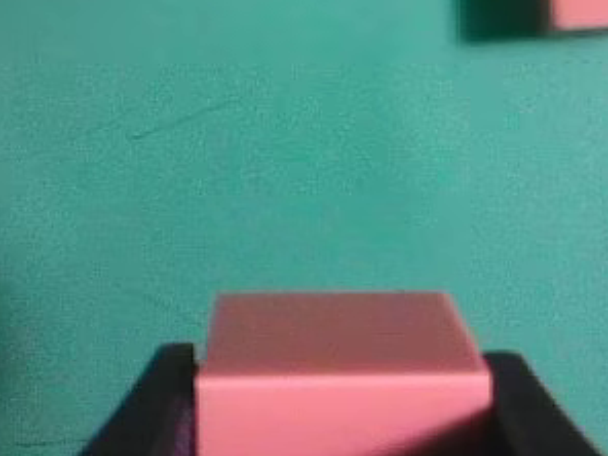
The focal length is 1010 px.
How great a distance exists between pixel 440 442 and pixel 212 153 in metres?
0.16

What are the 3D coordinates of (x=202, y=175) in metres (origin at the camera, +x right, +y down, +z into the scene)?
(-0.026, -0.014, 0.260)

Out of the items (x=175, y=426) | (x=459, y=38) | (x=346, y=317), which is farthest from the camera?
(x=459, y=38)

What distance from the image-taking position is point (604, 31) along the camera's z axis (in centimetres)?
24.1

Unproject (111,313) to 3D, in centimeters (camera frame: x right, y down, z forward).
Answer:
(-4.9, 2.2, 26.6)

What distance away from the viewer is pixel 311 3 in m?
0.25

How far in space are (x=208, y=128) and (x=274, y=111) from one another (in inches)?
0.69

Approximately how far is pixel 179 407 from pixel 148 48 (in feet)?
0.55

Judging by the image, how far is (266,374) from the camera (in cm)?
10.4

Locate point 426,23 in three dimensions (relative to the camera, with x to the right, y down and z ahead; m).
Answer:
(0.031, -0.052, 0.250)

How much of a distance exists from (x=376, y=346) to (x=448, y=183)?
0.483 ft

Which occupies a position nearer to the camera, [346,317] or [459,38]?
[346,317]

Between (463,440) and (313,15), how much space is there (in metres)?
0.17

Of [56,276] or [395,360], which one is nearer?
[395,360]

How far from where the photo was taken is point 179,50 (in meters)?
0.26

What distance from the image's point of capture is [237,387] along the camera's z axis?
10.3 centimetres

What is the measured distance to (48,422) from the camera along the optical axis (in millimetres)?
272

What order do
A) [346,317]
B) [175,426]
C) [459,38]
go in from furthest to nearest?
[459,38] → [346,317] → [175,426]

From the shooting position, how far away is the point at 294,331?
117mm

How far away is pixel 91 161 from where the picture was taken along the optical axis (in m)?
0.26

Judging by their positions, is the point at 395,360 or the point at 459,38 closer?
the point at 395,360

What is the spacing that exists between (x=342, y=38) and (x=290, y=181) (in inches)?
1.54

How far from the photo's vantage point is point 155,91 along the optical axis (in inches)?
10.16
